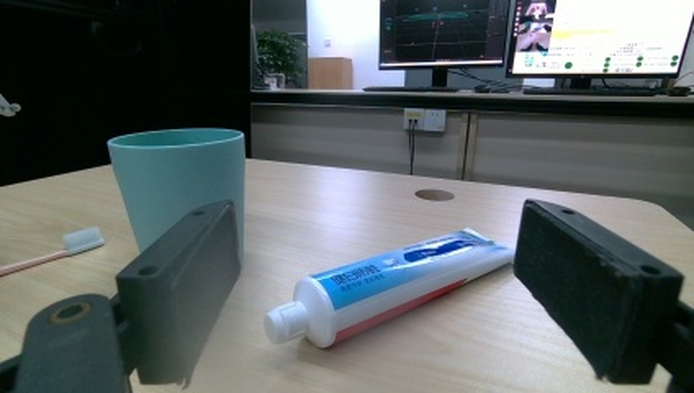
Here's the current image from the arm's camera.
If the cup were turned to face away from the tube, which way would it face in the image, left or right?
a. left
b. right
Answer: a
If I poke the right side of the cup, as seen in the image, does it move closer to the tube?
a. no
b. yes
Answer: a
